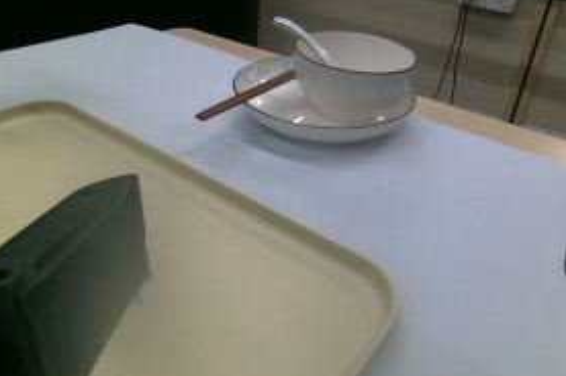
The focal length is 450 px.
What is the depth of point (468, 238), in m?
0.31
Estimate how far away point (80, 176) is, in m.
0.33
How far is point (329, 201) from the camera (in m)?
0.33
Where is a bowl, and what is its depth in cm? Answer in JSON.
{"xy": [354, 88], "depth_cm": 37.7}
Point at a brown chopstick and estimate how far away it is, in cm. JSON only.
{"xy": [274, 82], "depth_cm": 42.6}
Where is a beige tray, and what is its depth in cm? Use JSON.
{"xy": [258, 321], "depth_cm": 23.3}
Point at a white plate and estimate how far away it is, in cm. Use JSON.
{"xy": [301, 125], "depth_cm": 37.3}
